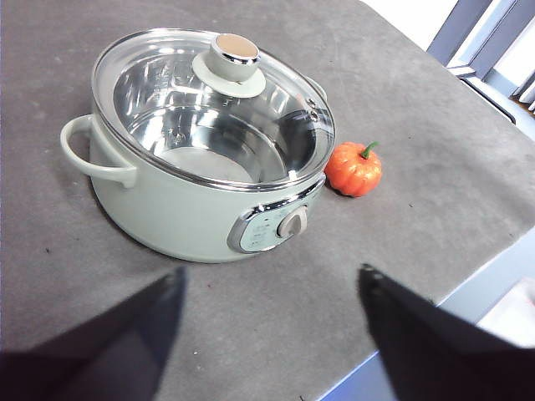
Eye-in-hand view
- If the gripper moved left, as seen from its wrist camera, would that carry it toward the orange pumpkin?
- no
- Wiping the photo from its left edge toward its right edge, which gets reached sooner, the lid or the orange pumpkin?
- the lid
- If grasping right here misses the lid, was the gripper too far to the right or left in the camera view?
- right
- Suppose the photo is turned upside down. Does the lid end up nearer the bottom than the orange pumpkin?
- yes
